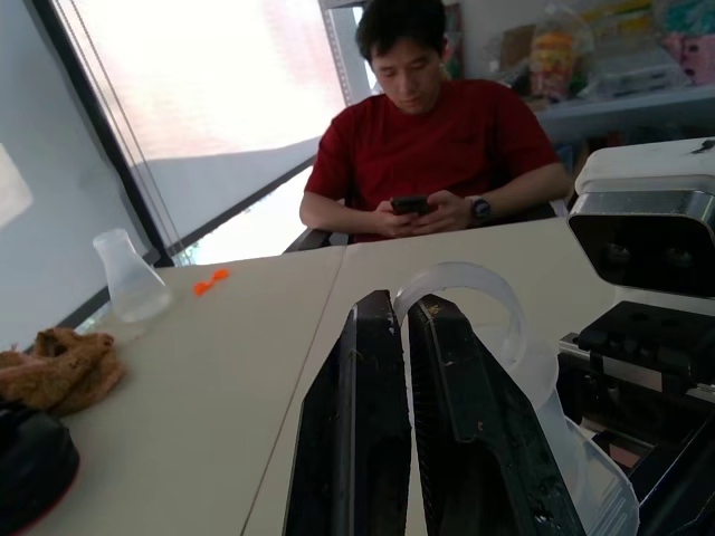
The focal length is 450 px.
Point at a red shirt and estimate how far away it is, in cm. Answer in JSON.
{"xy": [480, 139], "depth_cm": 108.5}
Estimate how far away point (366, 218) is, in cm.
106.3
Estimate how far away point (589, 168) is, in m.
0.149
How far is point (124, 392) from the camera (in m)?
0.521
